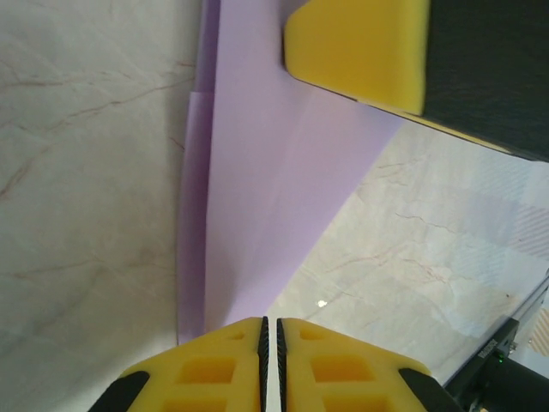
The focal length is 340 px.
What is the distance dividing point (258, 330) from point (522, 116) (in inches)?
2.83

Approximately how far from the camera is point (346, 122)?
12.0 centimetres

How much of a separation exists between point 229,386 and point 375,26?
76 millimetres

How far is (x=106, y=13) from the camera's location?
0.065 metres

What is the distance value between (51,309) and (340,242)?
0.332 ft

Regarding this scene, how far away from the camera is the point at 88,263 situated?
0.076m

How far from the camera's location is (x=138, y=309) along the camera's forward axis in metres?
0.088

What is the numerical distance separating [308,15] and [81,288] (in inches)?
3.30

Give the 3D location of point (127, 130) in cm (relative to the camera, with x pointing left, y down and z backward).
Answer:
(3.1, -1.7, -7.4)

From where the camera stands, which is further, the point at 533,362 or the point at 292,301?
the point at 533,362

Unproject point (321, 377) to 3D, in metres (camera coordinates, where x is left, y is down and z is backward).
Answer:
(-0.011, 0.035, -0.069)

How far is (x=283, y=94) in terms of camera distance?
0.099 metres

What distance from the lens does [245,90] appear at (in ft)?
0.296

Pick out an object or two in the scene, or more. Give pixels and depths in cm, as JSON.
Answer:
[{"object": "paper", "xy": [258, 190], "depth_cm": 10.3}]

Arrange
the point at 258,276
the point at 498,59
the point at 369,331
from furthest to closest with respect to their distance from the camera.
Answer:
the point at 369,331 → the point at 258,276 → the point at 498,59

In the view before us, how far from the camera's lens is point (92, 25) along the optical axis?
0.064 metres

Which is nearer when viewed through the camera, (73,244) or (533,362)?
(73,244)

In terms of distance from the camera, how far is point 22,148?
63mm
